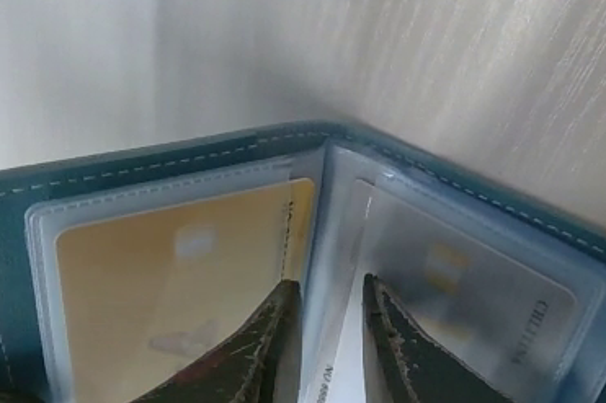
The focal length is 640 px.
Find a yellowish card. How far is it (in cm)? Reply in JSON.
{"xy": [159, 283], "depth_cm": 13.4}
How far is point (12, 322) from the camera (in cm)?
12.4
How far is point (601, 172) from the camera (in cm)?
11.7
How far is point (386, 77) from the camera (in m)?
0.135
